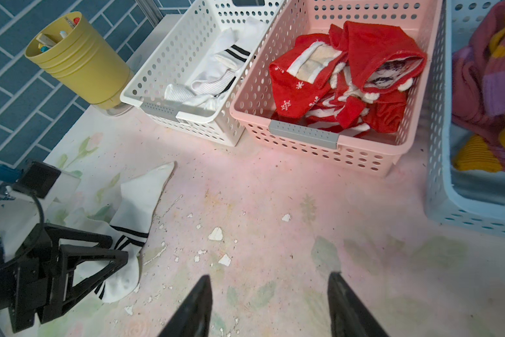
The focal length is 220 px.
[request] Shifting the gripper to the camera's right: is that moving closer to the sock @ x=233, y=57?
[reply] no
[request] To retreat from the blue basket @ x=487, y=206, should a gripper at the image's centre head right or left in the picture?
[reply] left
